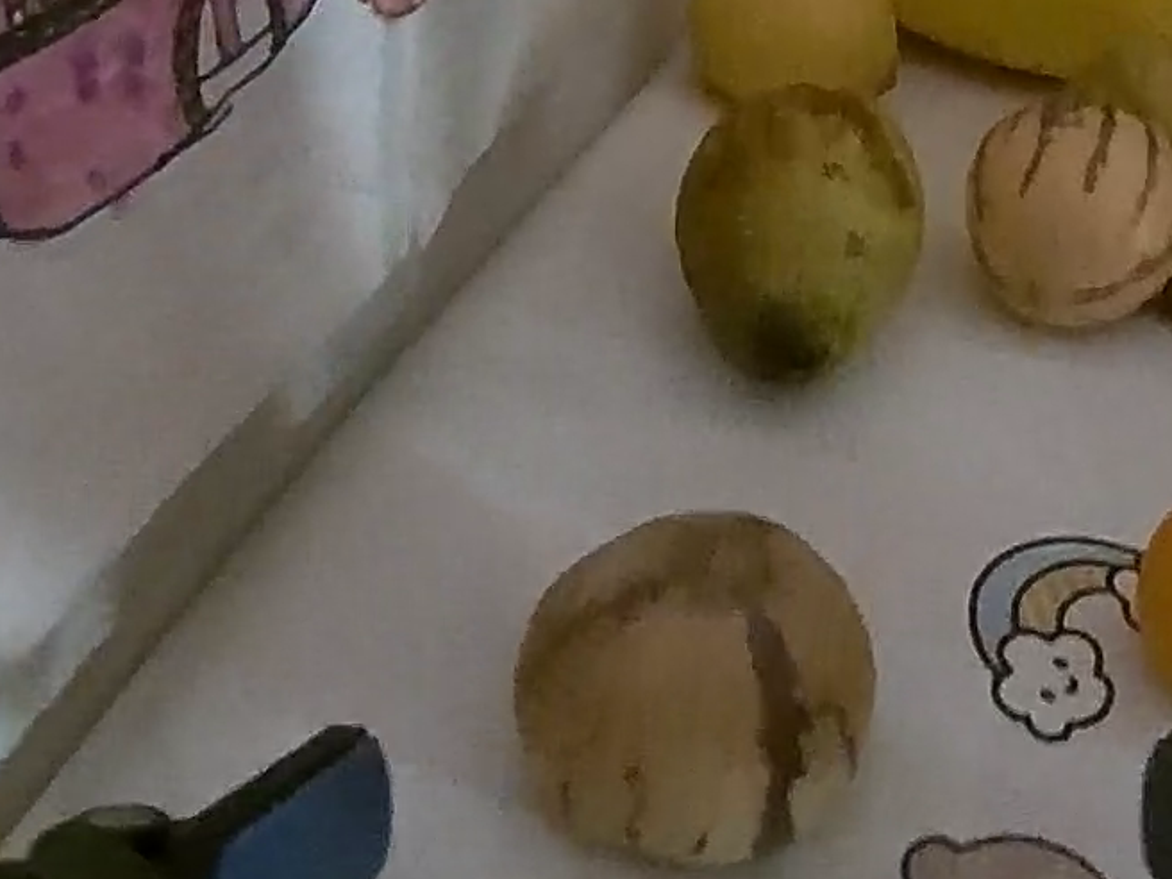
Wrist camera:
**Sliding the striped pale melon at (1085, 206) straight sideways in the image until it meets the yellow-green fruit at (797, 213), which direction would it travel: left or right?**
Left

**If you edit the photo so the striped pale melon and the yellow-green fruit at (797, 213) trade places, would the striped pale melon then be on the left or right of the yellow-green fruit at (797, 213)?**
Left

